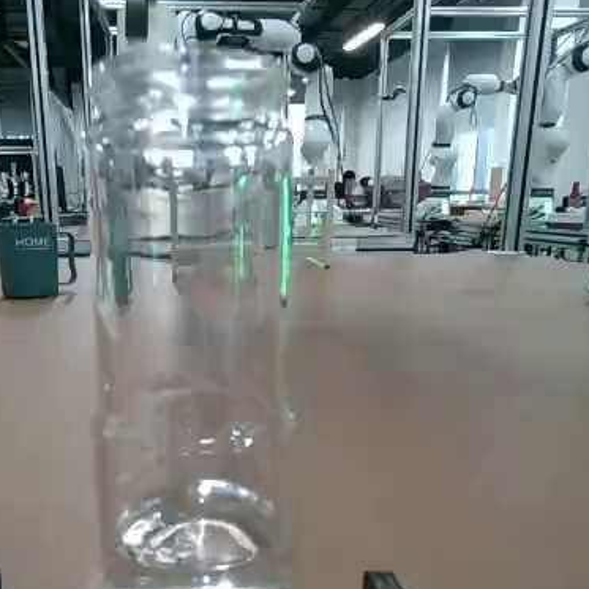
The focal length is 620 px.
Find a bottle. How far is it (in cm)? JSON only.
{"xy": [190, 135], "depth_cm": 14.3}
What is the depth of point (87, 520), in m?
0.26
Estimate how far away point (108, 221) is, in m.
0.16
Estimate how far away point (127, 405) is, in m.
0.17
